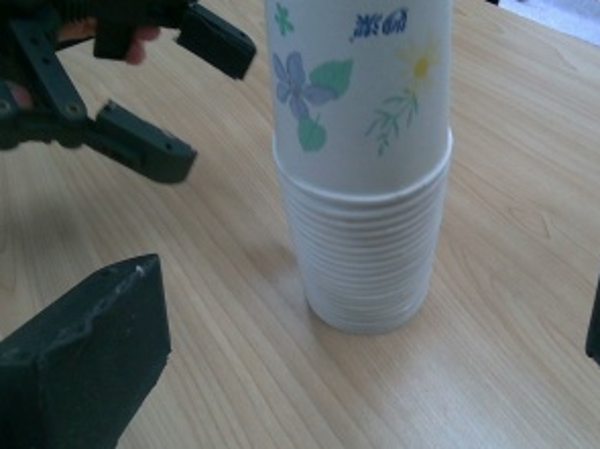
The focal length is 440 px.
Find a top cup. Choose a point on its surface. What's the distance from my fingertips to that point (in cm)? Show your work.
Where the fingertips would meet: pixel (371, 269), depth ≈ 11.2 cm
Top cup: pixel (361, 51), depth ≈ 12.0 cm
Forward = object depth - fingertip depth = 12.0 - 11.2 = 0.8 cm
Right of the fingertips ≈ -0.2 cm
Down from the fingertips ≈ -5.9 cm
Distance = √(forward² + right² + down²) = √(0.8² + (-0.2)² + (-5.9)²) = 6.0 cm
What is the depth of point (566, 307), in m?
0.241
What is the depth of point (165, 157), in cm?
18.0
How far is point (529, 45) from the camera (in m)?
0.408
